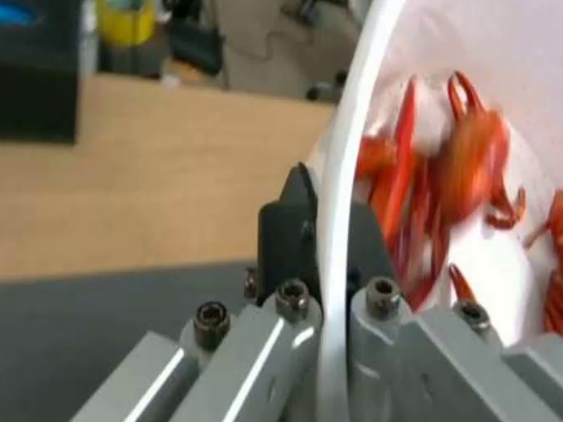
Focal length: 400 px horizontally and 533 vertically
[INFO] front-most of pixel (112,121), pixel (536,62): pixel (536,62)
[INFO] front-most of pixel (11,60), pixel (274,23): pixel (11,60)
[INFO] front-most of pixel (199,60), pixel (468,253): pixel (468,253)
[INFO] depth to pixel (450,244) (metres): 0.202
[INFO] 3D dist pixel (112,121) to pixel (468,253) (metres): 0.468
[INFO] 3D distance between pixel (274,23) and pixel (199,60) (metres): 1.025
